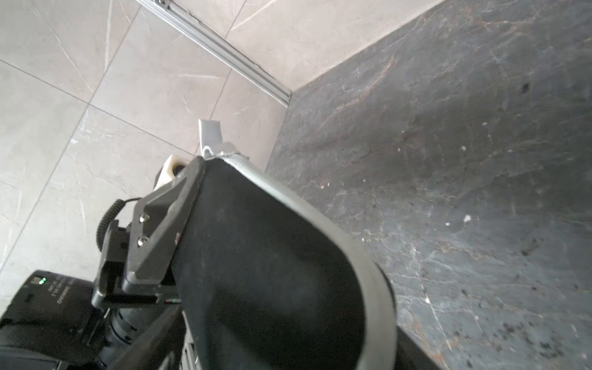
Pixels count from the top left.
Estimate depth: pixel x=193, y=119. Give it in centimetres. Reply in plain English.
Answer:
The distance between the camera and pixel x=193, y=119 comes out to 61.8 cm.
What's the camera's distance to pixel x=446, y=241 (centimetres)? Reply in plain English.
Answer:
Looking through the camera, pixel x=446, y=241 is about 23.5 cm away.
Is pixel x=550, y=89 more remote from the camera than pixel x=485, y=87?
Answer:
no
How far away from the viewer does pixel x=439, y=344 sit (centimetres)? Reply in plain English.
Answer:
The distance between the camera and pixel x=439, y=344 comes out to 21.1 cm.
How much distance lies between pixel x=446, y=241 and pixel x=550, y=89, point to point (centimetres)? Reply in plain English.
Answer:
Straight-line distance, pixel x=446, y=241 to pixel x=550, y=89: 14.5 cm.
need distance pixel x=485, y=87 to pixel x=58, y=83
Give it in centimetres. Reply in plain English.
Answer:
Going straight from pixel x=485, y=87 to pixel x=58, y=83 covers 74.3 cm.
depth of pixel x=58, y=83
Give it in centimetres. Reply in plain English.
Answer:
By my estimate, pixel x=58, y=83 is 46.8 cm from the camera.
